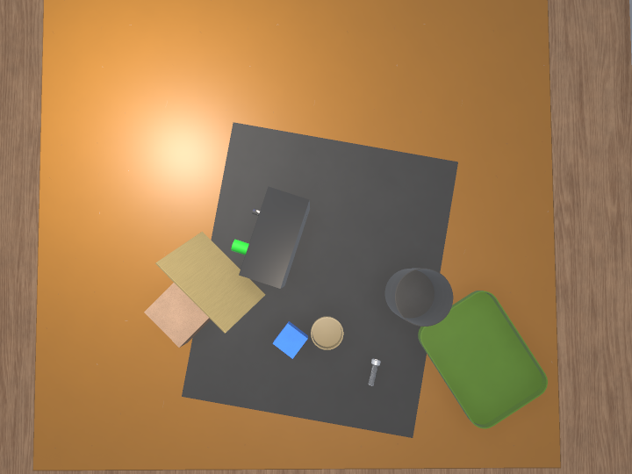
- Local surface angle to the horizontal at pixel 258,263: 0 deg
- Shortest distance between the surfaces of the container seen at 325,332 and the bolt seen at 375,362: 6.4 cm
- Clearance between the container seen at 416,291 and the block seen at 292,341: 15.0 cm
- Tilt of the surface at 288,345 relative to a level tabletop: 0 deg
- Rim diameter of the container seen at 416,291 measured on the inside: 8.7 cm
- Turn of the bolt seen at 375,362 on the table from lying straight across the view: 77 deg
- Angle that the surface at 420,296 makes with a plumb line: 90 deg
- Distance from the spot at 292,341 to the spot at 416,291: 23.4 cm
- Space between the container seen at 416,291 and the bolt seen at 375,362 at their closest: 8.4 cm
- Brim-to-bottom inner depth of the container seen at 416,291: 12.6 cm
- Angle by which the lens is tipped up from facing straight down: 3 deg
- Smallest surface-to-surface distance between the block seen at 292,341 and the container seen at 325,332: 0.6 cm
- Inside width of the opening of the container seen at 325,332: 5.2 cm
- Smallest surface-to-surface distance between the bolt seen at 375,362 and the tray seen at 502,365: 7.7 cm
